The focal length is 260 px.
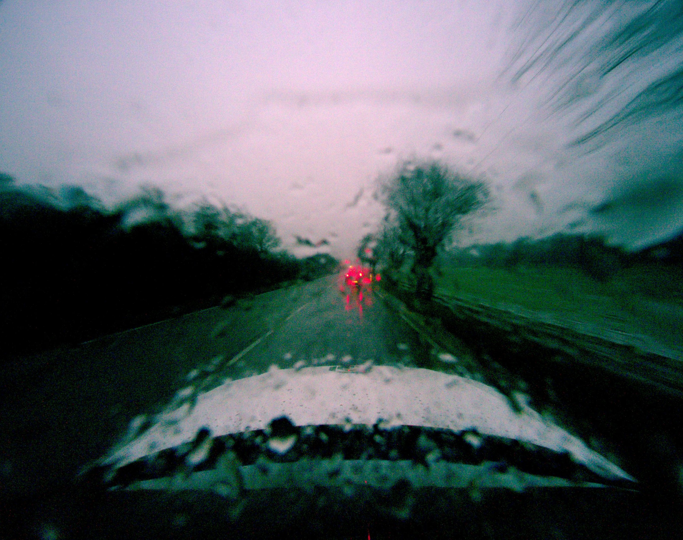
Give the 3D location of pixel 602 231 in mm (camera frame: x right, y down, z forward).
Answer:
(4591, -644, 4574)

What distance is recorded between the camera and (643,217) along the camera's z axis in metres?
4.62

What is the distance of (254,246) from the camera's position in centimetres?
3183

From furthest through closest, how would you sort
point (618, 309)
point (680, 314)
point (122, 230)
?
point (618, 309) > point (680, 314) > point (122, 230)

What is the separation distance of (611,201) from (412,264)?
17679mm

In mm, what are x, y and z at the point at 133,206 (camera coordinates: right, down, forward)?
(-12936, -3708, 15548)

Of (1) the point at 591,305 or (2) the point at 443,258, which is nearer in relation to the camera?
(2) the point at 443,258

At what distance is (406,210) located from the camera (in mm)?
19272

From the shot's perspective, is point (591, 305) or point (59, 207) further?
point (591, 305)

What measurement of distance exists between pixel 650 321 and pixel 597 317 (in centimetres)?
233

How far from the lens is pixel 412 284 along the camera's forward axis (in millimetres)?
23218

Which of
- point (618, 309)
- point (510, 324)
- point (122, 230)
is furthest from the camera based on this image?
point (618, 309)

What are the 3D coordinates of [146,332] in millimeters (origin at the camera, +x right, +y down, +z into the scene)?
(-5144, 1619, 6579)

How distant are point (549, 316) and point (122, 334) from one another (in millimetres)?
23539

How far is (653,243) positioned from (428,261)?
1589cm

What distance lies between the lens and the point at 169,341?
18.8 ft

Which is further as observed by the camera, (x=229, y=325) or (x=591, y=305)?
(x=591, y=305)

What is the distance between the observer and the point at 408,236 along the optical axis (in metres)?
22.9

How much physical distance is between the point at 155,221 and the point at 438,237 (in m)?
19.1

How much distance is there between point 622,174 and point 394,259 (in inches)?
1117

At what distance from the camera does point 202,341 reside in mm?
5668

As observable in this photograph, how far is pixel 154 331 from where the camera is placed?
6593 mm

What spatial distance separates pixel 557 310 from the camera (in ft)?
67.5
